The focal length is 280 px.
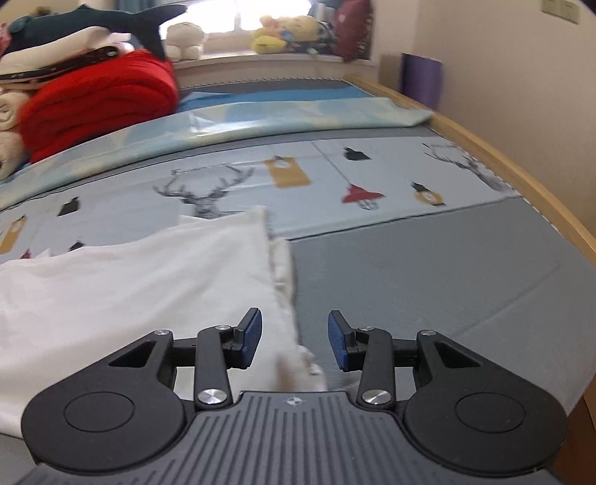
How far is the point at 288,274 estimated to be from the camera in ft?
1.034

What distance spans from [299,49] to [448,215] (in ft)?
4.075

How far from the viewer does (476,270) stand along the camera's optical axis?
1.097 feet

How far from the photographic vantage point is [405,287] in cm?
31.4

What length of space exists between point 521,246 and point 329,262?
0.359m

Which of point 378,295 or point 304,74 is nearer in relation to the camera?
point 378,295

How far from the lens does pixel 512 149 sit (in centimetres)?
79.5

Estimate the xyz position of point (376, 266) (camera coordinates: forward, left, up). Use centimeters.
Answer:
(33.7, -9.8, -1.9)

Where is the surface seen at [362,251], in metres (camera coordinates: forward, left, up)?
(0.358, -0.085, 0.000)

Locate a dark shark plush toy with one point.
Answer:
(111, 18)

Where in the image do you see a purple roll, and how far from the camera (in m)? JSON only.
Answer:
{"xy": [421, 76], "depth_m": 1.015}

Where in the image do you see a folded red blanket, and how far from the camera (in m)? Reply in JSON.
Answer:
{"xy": [101, 101], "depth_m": 0.596}

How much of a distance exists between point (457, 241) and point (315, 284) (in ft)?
0.779

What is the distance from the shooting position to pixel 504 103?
2.479ft

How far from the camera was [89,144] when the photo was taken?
2.067 feet

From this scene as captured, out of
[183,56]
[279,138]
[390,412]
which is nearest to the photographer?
[390,412]

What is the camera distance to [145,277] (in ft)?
0.993

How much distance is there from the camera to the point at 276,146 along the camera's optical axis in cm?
59.1

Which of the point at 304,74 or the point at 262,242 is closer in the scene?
the point at 262,242

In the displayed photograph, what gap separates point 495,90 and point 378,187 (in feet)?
2.947
